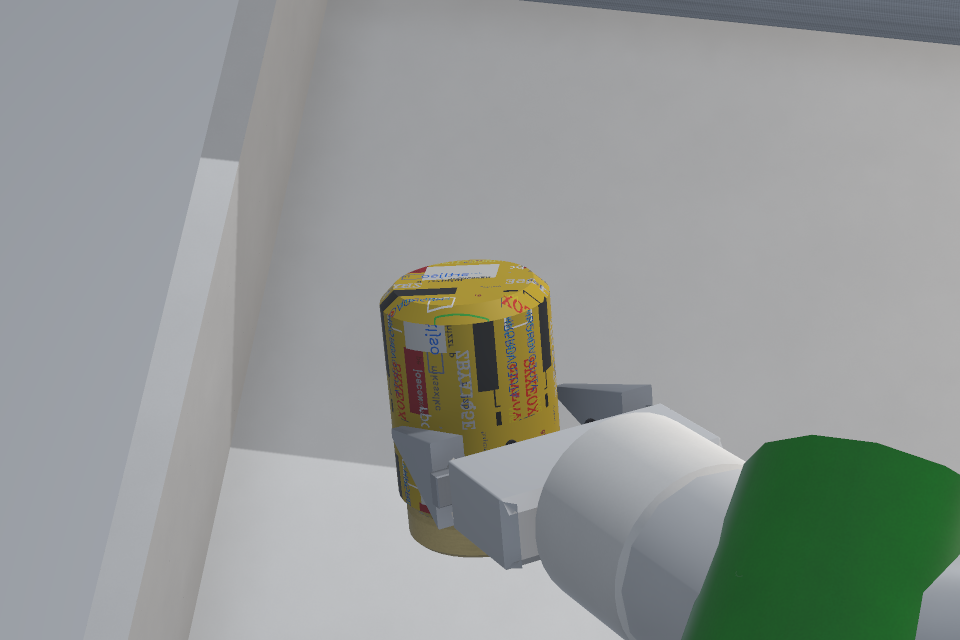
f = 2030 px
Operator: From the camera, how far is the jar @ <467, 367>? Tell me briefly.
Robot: About 78.8 cm.
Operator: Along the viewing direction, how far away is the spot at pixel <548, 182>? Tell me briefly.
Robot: Approximately 116.8 cm.
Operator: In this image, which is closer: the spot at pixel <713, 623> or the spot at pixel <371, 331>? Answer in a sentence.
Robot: It looks like the spot at pixel <713, 623> is nearer.
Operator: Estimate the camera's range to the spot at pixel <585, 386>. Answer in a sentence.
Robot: I'd say 82.0 cm.
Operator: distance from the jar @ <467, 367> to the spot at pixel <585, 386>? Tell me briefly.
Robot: About 5.8 cm.
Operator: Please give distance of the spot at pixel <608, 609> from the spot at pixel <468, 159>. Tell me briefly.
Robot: Estimated: 54.0 cm.
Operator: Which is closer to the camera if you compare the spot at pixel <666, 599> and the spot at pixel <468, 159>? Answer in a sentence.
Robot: The spot at pixel <666, 599> sits closer.
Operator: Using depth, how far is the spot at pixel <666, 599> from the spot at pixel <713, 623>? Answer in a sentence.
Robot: It comes to 4.4 cm.
